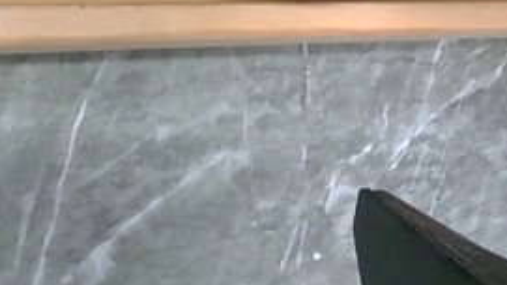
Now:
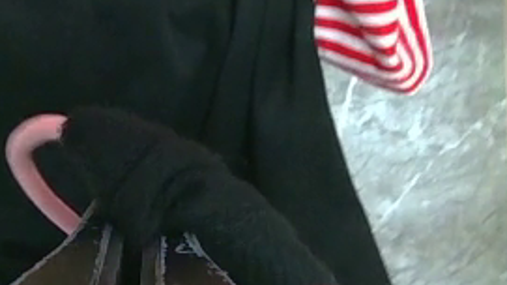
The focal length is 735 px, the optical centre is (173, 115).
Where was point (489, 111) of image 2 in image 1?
out of view
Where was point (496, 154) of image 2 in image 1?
out of view
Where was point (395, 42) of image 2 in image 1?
moved
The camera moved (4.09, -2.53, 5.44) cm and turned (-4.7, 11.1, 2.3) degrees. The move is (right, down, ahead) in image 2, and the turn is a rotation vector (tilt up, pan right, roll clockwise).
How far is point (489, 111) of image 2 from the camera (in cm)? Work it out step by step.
In image 1: out of view, so can't triangulate
Depth by eye ≈ 53.0 cm
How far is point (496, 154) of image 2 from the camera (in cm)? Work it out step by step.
In image 1: out of view, so can't triangulate
Depth by eye ≈ 53.8 cm
